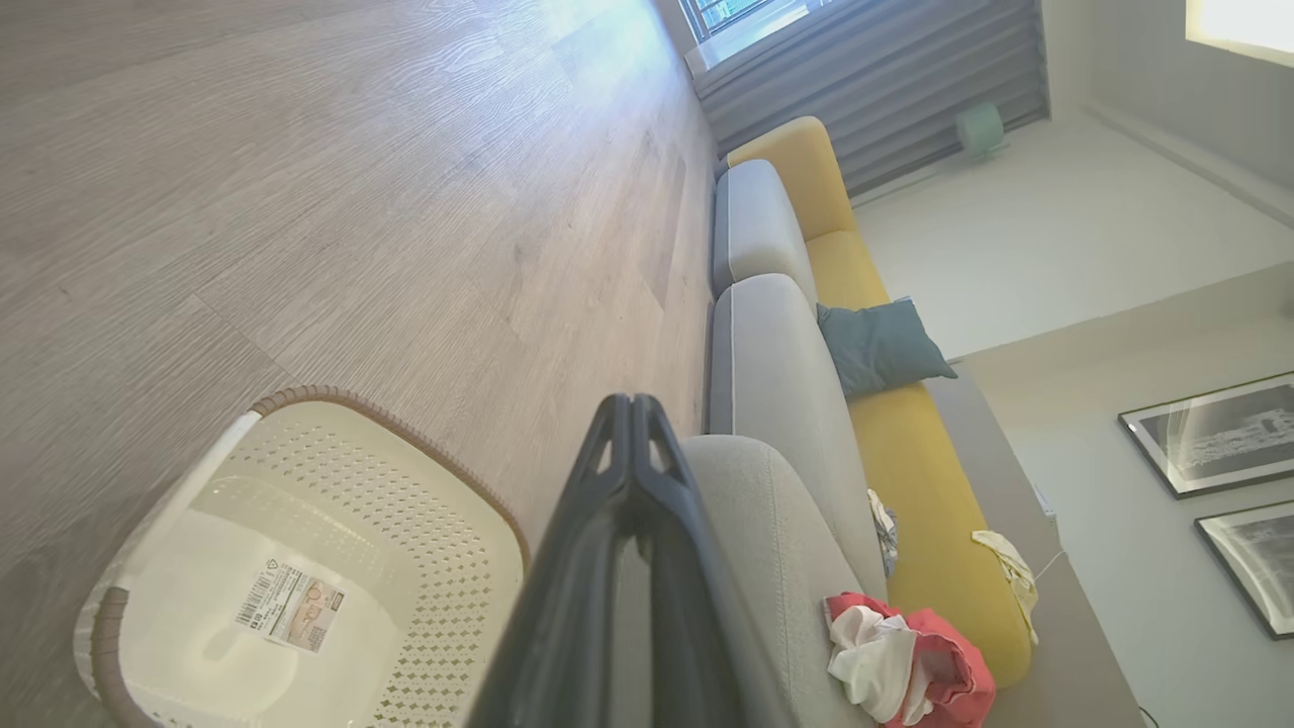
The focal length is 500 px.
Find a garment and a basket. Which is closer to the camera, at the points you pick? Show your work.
Garment: pixel (950, 691), depth: about 51.3 cm
Basket: pixel (298, 605), depth: about 42.0 cm
Comparison: 42.0 < 51.3
Closer to the camera: basket
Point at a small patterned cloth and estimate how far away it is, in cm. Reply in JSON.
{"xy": [883, 517], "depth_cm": 140.2}
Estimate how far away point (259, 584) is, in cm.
39.9
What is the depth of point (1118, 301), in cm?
207.7
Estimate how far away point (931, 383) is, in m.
2.138
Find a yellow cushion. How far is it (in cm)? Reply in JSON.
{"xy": [950, 579], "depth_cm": 133.7}
